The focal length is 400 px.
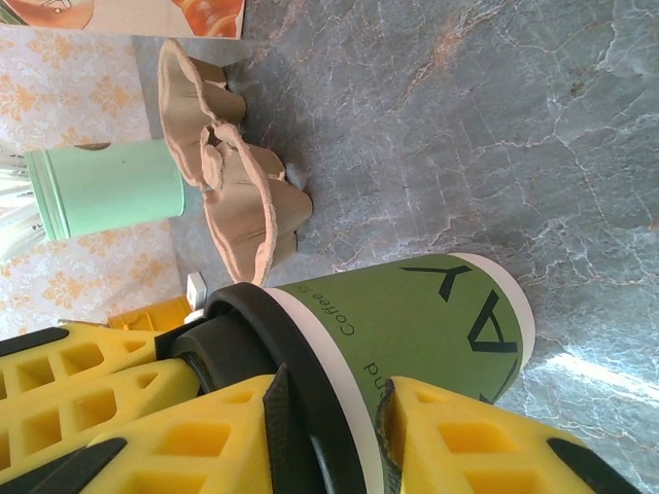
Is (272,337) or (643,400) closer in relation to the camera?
(272,337)

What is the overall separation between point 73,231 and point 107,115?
24.9cm

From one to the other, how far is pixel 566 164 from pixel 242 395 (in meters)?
0.128

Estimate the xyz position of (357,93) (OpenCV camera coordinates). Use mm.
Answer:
(13, -80, 214)

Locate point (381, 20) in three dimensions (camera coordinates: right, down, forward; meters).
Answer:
(0.023, -0.106, 0.190)

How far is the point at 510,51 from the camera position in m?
0.145

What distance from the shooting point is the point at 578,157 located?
134 millimetres

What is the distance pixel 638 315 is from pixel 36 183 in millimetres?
519

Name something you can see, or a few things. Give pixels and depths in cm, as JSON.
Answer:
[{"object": "lid", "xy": [277, 350], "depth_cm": 9.7}, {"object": "dark-green paper cup", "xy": [432, 319], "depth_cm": 12.2}]

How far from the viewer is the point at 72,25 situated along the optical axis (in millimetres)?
240

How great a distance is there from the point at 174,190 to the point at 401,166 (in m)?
0.391

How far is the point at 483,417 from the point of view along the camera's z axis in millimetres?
70

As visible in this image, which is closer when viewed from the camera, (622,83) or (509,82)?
(622,83)

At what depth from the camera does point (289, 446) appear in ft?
0.299

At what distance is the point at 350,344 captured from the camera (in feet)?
0.336

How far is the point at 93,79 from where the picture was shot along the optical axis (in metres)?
0.606

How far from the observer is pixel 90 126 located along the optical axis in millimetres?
611

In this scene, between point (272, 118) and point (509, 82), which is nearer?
point (509, 82)
